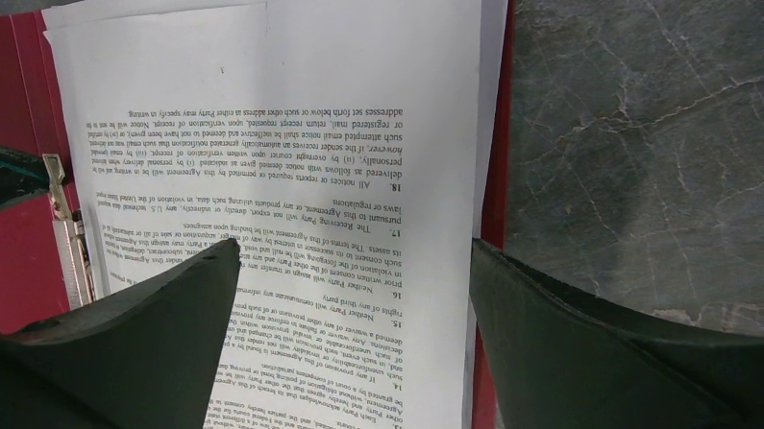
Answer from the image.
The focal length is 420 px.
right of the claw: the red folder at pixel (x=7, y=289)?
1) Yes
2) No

2) No

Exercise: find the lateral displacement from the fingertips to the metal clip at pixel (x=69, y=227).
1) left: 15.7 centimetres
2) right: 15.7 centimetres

1) left: 15.7 centimetres

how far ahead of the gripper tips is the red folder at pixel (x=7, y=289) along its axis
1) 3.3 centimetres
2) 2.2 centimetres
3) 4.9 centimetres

3) 4.9 centimetres

